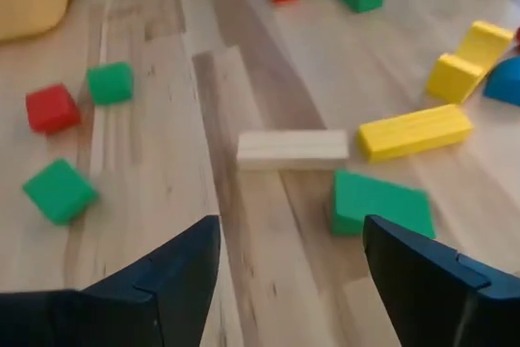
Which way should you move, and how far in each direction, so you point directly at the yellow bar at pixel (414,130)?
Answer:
right by 8.7 centimeters / up by 1.0 centimeters
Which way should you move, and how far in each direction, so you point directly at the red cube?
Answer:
left by 17.5 centimeters / up by 2.0 centimeters
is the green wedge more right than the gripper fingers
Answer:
yep
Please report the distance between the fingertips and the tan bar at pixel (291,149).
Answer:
about 10.2 centimeters
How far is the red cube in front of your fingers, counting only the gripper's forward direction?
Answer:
about 14.5 centimeters
